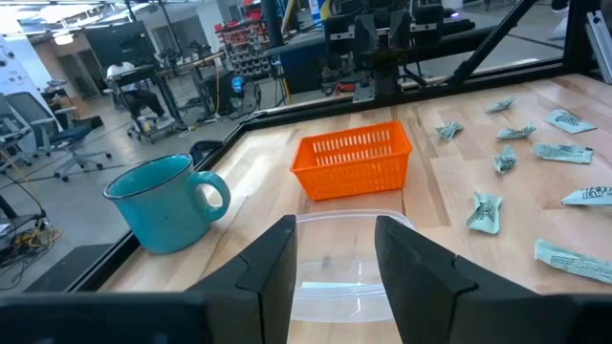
1. Camera distance of pixel x=526, y=173 (cm)? No need to be exact. Don't use digits.
Twenty-nine centimetres
2. Tell me: pixel x=466, y=150 or pixel x=91, y=202, which is nearer the camera?
Pixel x=466, y=150
3. How far is pixel x=302, y=200 from pixel x=91, y=202 (cm)? No need to be exact. Don't use digits.
Two hundred seventy-five centimetres
4. the depth at pixel x=58, y=84 (cm)? No need to be exact. Don't use digits.
Three hundred forty-seven centimetres
5. Quick one: depth of pixel x=168, y=172 (cm)? No need to be exact. Don't use digits.
Forty-one centimetres
